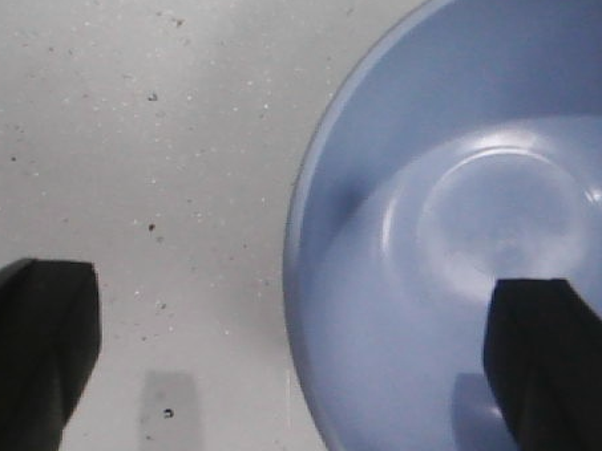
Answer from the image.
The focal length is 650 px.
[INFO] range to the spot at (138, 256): 19 centimeters.
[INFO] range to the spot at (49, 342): 9 centimeters.
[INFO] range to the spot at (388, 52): 13 centimeters.
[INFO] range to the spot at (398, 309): 19 centimeters.
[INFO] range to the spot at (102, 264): 18 centimeters.
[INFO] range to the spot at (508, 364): 10 centimeters.
